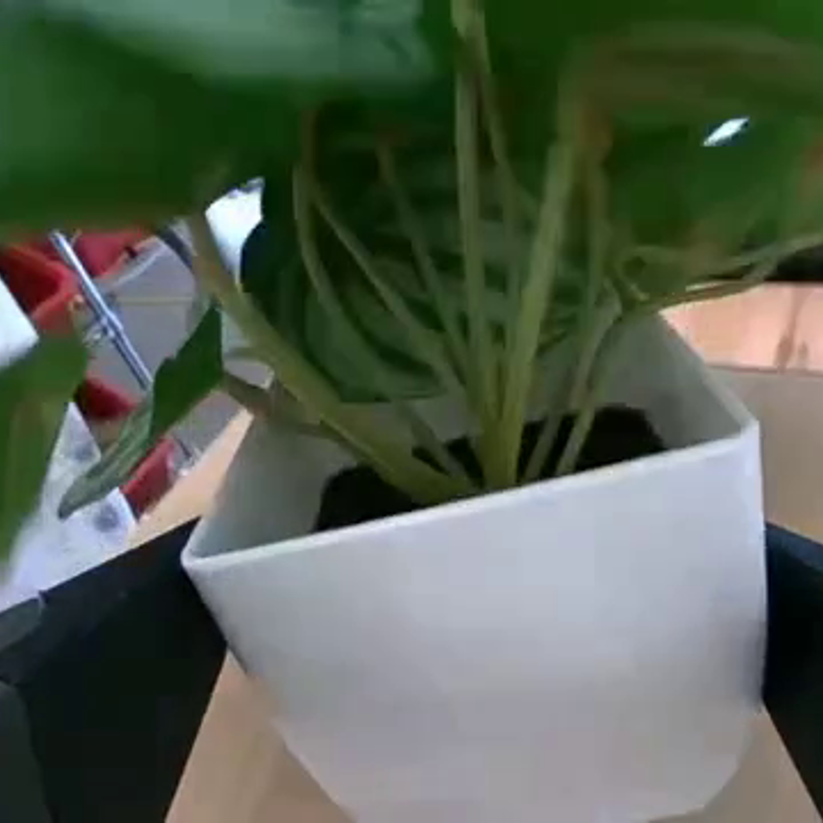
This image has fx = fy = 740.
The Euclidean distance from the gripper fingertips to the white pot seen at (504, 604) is 2.6 cm.
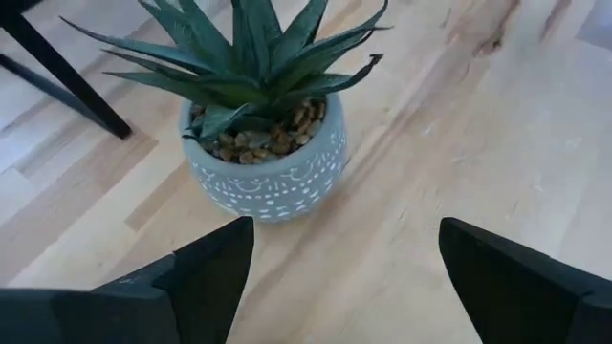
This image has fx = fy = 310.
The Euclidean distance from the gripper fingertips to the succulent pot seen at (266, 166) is 5.4 cm.
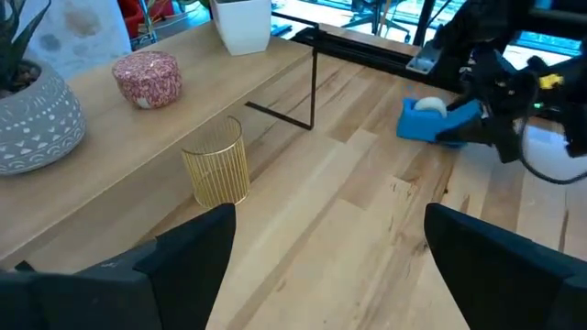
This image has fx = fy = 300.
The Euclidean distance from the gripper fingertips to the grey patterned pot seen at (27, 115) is 23.6 cm.
